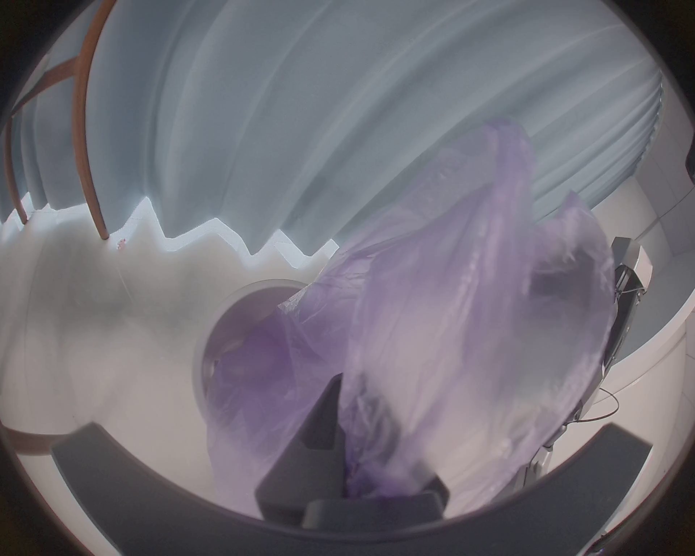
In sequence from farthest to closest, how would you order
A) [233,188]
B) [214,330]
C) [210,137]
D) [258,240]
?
[258,240], [233,188], [210,137], [214,330]

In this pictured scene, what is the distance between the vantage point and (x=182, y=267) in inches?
13.77

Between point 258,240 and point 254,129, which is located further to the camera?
point 258,240

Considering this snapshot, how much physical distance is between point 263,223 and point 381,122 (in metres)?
0.315

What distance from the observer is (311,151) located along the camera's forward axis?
247mm

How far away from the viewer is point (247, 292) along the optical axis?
0.663ft

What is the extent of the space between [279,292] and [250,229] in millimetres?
229

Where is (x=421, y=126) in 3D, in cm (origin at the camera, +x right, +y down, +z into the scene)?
(13.5, -28.0, 27.4)

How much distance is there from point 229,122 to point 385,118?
275 millimetres

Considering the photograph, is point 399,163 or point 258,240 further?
point 258,240

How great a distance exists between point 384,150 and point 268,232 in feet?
1.008

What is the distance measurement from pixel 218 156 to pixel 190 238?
0.777 ft

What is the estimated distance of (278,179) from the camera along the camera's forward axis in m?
0.283

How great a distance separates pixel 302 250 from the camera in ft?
1.739

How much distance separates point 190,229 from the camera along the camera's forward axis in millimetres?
370

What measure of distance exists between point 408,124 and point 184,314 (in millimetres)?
583

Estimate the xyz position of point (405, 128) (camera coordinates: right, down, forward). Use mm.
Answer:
(108, -280, 284)

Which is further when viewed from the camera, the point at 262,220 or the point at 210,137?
the point at 262,220

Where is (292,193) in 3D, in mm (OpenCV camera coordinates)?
(-104, -160, 327)

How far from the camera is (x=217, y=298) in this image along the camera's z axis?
1.266ft

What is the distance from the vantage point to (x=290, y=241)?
52.2 cm

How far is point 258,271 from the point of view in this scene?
1.616 ft

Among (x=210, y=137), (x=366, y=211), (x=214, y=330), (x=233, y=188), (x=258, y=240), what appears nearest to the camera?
(x=214, y=330)
